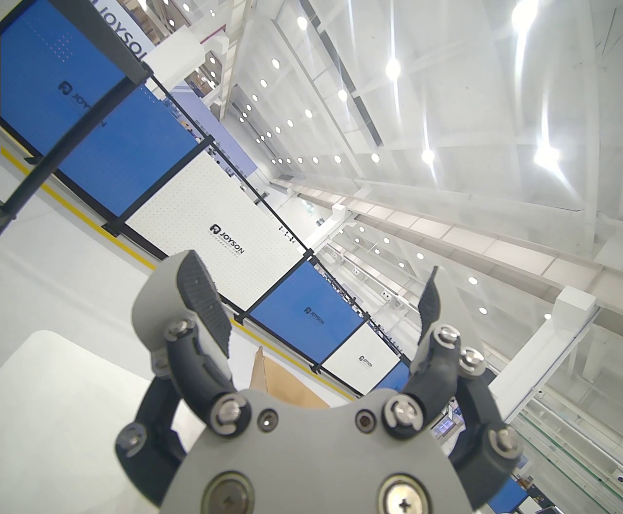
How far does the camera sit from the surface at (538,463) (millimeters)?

6415 mm

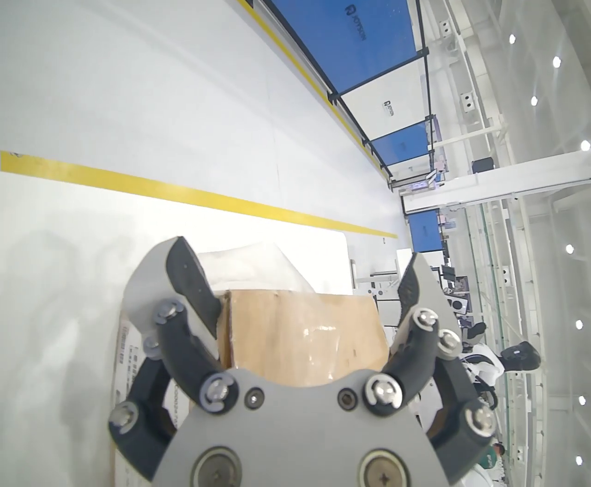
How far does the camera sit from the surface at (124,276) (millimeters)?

219 mm

